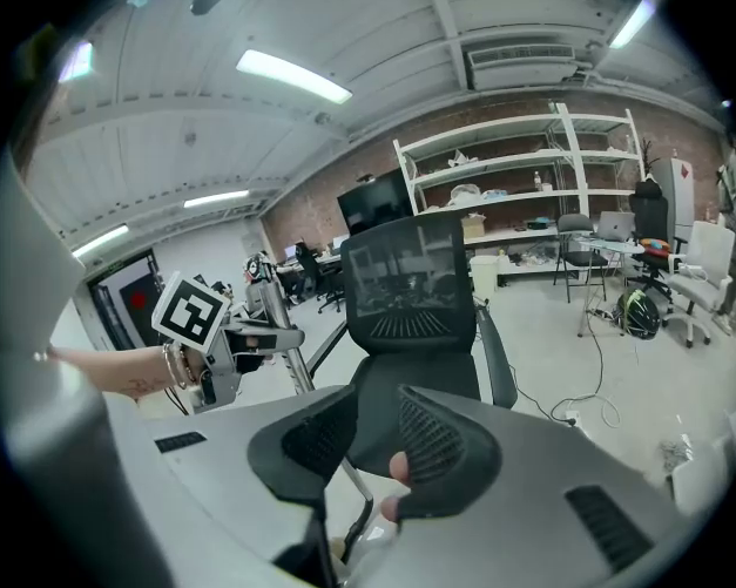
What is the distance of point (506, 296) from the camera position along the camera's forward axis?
66.29 inches

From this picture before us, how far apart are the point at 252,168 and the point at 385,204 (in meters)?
2.851

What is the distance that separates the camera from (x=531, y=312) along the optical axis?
4.263ft

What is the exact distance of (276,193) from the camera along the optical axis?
4.245 m

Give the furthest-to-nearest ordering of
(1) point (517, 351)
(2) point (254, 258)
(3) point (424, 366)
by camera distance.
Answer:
(2) point (254, 258), (1) point (517, 351), (3) point (424, 366)

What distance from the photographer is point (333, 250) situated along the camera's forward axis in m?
3.483

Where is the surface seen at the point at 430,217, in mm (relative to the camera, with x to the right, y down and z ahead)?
(221, -275, 590)

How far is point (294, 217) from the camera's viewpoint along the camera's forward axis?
4.292 m

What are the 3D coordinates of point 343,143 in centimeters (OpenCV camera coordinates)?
(-48.9, -288.3, 283.8)

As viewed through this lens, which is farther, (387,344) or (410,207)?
(410,207)

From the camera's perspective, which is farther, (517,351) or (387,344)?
(517,351)

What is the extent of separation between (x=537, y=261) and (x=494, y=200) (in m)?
0.968

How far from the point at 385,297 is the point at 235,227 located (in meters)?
6.000

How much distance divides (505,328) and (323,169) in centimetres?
419.1

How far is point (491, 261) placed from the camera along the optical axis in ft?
5.714

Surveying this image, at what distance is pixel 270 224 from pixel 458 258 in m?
5.844

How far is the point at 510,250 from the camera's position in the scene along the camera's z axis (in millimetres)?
2230

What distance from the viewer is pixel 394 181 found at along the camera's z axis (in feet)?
7.764

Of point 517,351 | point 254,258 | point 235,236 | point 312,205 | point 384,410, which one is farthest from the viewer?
point 235,236

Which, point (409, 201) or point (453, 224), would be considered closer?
point (453, 224)

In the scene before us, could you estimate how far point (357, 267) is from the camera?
736 millimetres

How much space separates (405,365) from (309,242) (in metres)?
4.306

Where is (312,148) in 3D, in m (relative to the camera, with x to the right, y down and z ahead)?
(-1.137, -2.970, 2.994)
